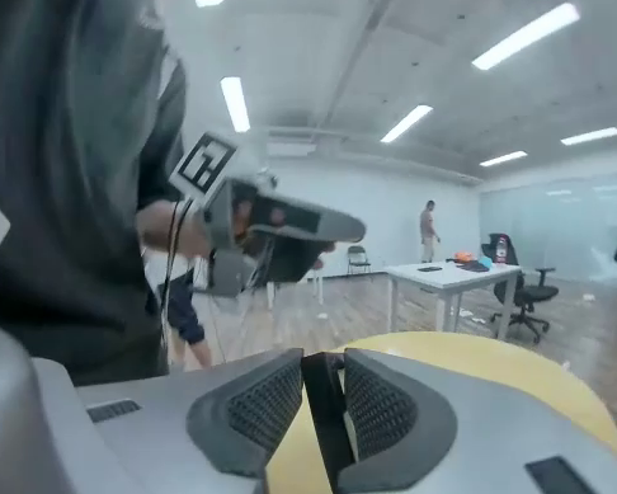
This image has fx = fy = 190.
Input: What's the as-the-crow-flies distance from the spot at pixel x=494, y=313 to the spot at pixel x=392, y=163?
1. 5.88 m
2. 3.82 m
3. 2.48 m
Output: 2.
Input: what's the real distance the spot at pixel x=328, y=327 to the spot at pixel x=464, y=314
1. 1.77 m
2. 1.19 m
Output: 1.
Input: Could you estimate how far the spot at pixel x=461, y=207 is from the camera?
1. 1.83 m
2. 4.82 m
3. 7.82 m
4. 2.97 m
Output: 2.
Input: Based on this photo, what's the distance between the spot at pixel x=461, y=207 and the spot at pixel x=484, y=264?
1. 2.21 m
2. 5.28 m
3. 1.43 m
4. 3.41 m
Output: 2.
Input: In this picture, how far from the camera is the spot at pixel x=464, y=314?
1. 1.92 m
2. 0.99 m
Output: 1.
